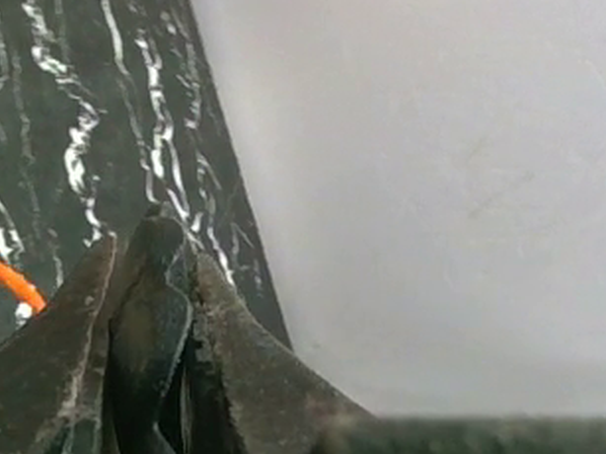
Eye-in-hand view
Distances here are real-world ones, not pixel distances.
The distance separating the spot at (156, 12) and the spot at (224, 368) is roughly 618 millimeters.
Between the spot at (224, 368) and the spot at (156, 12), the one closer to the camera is the spot at (224, 368).
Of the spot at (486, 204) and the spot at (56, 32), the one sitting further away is the spot at (486, 204).
